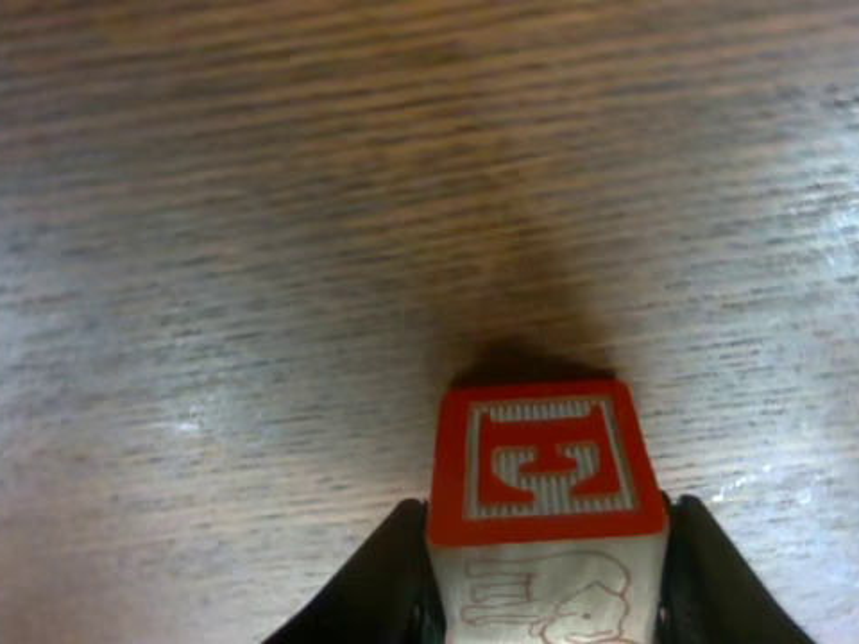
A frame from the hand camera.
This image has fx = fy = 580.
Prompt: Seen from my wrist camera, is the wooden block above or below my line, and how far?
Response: Up by 19 mm.

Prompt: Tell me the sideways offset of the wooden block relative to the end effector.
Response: Right by 5 mm.

